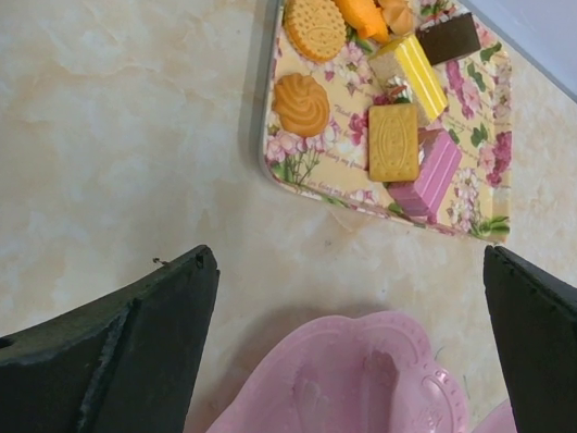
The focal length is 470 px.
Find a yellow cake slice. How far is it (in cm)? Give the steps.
Pixel: (400, 64)
Opposite edges: (388, 43), (432, 121)
Span in pixels = √((432 − 388)² + (121 − 43)²) = 90 px
True span ≈ 6.7 cm
Distance from the camera = focal length × true span / span in pixels = 470 × 6.7 / 90 = 35.0 cm
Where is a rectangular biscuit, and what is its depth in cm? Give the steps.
Pixel: (393, 119)
Opposite edges: (393, 104), (393, 181)
Span in pixels = 181 − 104 = 77 px
True span ≈ 5.6 cm
Distance from the camera = focal length × true span / span in pixels = 470 × 5.6 / 77 = 34.2 cm
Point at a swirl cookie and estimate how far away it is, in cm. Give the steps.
Pixel: (301, 98)
Opposite edges: (300, 74), (300, 135)
Span in pixels = 135 − 74 = 61 px
True span ≈ 3.9 cm
Distance from the camera = focal length × true span / span in pixels = 470 × 3.9 / 61 = 30.0 cm
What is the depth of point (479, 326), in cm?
44.4
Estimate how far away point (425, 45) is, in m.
0.402
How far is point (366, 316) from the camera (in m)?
0.314
